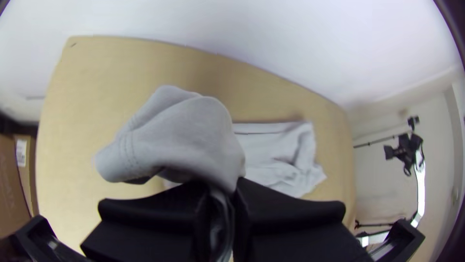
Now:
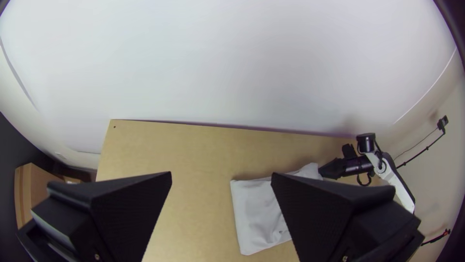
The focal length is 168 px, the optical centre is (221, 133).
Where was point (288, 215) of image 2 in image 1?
on the gripper
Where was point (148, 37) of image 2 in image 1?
out of view
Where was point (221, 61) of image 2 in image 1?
out of view
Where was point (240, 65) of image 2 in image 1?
out of view
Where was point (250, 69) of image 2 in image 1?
out of view
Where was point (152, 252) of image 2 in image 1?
hidden
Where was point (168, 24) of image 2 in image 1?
out of view
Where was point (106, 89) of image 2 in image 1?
out of view
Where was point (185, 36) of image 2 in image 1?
out of view
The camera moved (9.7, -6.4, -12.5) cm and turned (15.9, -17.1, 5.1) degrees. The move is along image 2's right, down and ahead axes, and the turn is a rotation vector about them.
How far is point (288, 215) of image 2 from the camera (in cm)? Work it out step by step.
Same point in image 1: it moves with the camera, so can't triangulate
Estimated depth ≈ 8.1 cm
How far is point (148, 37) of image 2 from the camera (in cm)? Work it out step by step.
Same point in image 1: out of view, so can't triangulate
Estimated depth ≈ 25.6 cm
